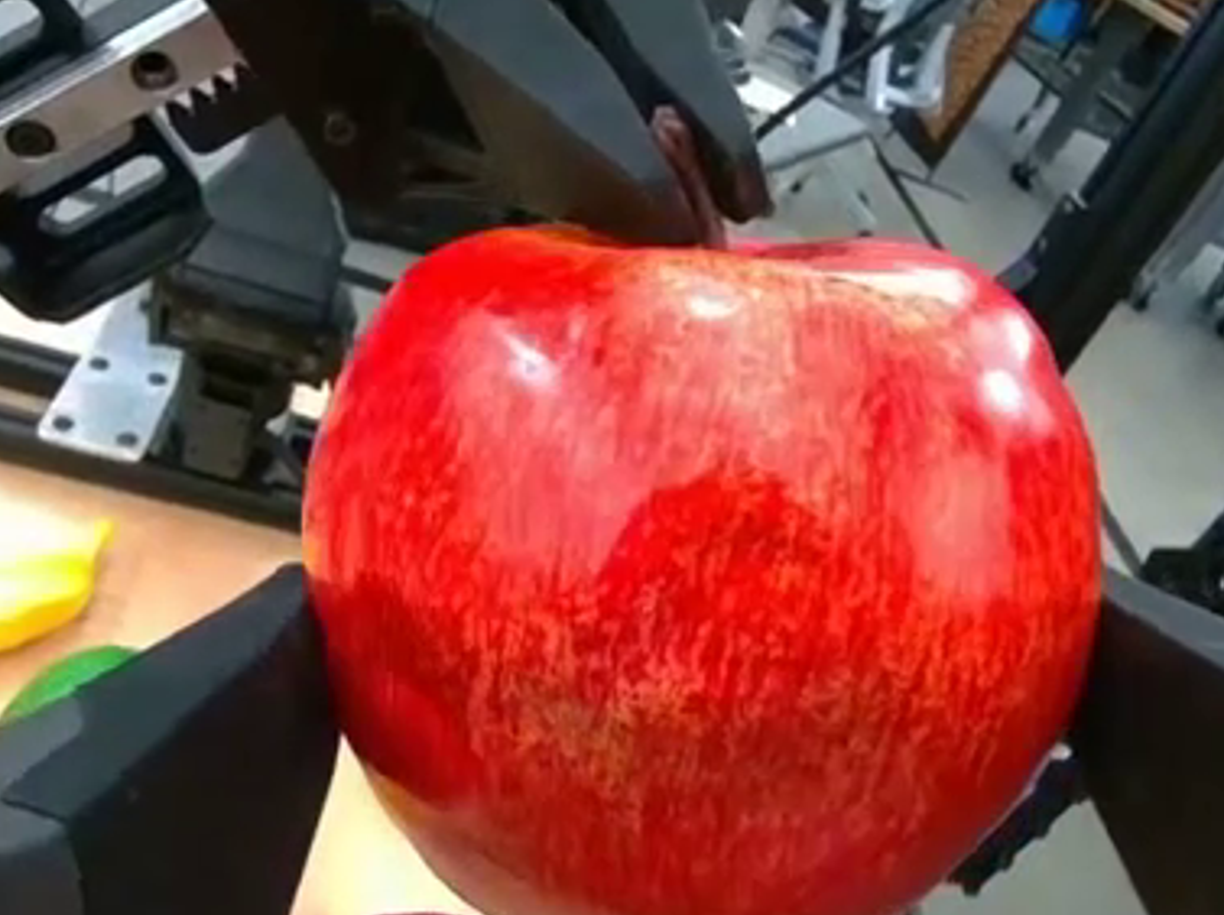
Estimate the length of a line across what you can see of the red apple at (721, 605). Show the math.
Real size ≈ 6.7 cm
Opposite edges: (312, 588), (1091, 621)
Size in pixels = √((1091 - 312)² + (621 - 588)²) = 780 px
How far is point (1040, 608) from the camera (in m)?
0.083
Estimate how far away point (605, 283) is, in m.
0.087
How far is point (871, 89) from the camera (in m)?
3.426
